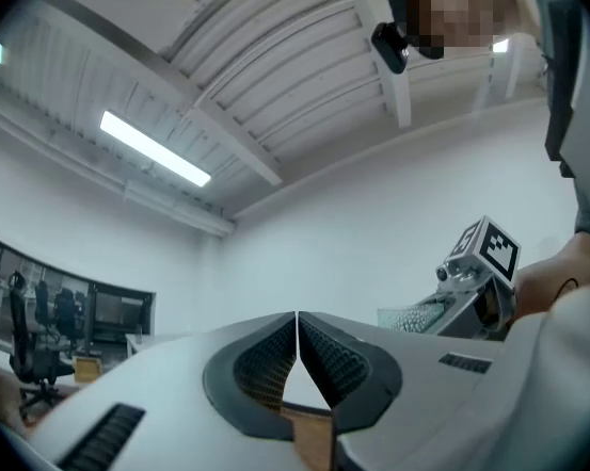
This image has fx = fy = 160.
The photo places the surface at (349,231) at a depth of 5 feet.
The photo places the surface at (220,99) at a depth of 4 feet.
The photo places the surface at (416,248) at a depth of 4 feet.
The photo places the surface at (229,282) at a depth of 8 feet.
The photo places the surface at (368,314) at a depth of 4 feet.
